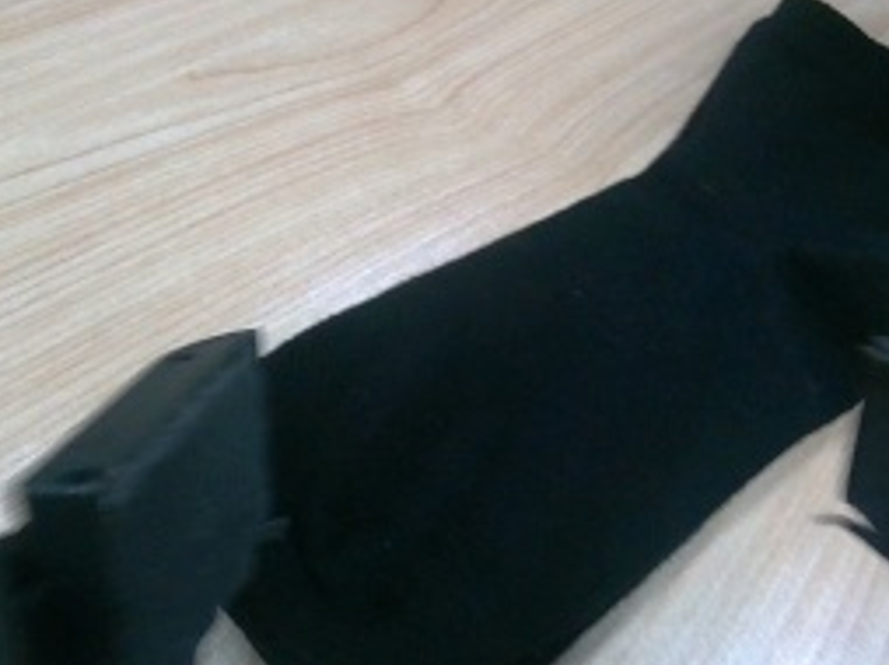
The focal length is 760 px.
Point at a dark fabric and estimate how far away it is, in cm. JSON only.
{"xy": [533, 411], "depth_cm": 15.5}
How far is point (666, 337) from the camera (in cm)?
17.4
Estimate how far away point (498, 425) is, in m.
0.152
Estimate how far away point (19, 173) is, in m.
0.176
